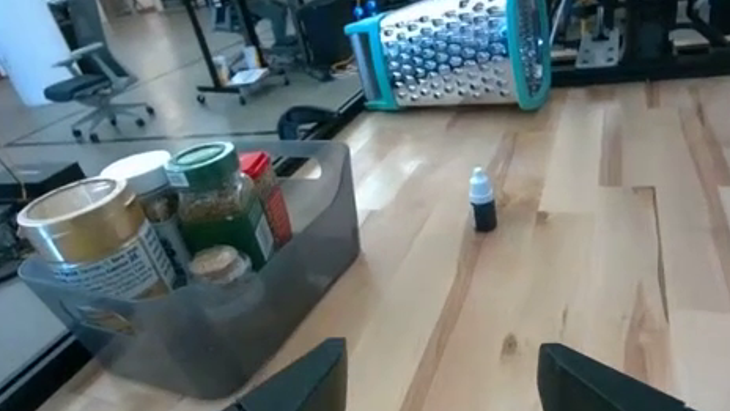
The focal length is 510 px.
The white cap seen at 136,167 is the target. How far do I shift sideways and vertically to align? To line the gripper up with the white cap seen at 136,167, it should move 175 mm left and 9 mm up.
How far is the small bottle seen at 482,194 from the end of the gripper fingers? The separation between the fingertips and the small bottle seen at 482,194 measures 290 mm.
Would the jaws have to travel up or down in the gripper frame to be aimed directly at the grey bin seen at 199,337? In the tool frame, the vertical direction toward the grey bin seen at 199,337 is down.
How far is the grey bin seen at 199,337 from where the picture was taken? The grey bin seen at 199,337 has a depth from the camera of 267 mm.
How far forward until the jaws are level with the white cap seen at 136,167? Projected onto the approach axis, the distance from the fingertips to the white cap seen at 136,167 comes to 224 mm.
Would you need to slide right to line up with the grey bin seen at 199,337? No
